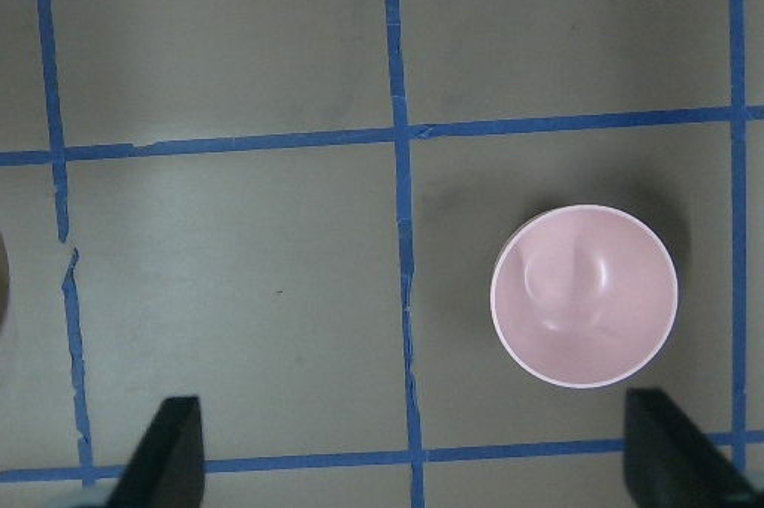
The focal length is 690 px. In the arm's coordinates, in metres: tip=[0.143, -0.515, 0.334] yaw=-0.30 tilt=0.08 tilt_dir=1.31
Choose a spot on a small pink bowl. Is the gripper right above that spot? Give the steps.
Small pink bowl: at (585, 277)
Spot straight below the gripper: (380, 228)
Error right in the picture ≈ 0.145 m
Error up in the picture ≈ -0.039 m
Picture right, in the arm's axes = (cos(yaw), sin(yaw)) = (cos(-0.30), sin(-0.30)) = (0.955, -0.296)
Picture up, in the arm's axes = (-sin(yaw), cos(yaw)) = (0.296, 0.955)
Move = error right × picture right + error up × picture up = 0.145 × (0.955, -0.296) + (-0.039) × (0.296, 0.955) = (0.127, -0.080) m
Target = tip + move = (0.143, -0.515) + (0.127, -0.080) = (0.270, -0.595) m
Distance to move = √(0.127² + (-0.080)²) = 0.150 m
Lined up (within 0.02 m)? 0.150 ≥ 0.02, so no
